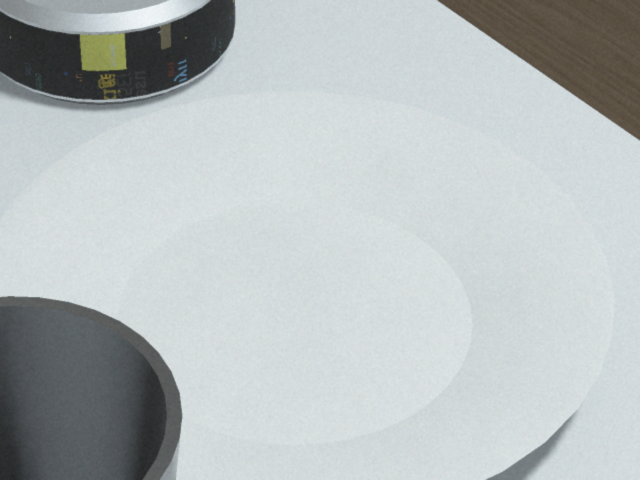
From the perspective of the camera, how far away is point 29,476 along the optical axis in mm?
450

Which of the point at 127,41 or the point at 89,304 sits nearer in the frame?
the point at 89,304

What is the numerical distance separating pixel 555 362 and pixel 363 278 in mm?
68

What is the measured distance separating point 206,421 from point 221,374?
0.02 meters

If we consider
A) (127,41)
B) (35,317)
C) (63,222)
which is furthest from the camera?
(127,41)

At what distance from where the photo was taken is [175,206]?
60.4 centimetres

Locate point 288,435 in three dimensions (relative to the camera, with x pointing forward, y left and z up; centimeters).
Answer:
(53.8, 0.8, -5.2)

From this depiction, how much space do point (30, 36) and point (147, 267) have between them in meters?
0.10

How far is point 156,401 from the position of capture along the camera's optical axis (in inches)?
16.21

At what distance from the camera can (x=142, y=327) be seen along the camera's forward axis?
1.867ft

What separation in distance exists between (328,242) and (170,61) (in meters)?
0.09

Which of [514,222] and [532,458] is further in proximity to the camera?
[514,222]

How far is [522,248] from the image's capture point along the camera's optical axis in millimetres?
585

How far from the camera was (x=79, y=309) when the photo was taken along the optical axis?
0.42 meters

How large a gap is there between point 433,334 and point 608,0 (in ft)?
5.64

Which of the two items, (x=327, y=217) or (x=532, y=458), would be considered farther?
(x=327, y=217)

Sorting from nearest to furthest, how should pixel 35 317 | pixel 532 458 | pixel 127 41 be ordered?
pixel 35 317 < pixel 532 458 < pixel 127 41

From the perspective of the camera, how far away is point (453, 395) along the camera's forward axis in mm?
548

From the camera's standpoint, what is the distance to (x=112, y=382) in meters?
0.43

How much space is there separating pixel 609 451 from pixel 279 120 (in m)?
0.15

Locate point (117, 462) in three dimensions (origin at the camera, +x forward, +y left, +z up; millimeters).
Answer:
(437, 43, -48)

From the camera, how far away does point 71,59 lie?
637 millimetres

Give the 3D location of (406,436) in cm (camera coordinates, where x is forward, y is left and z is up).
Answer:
(53.3, -2.3, -5.1)
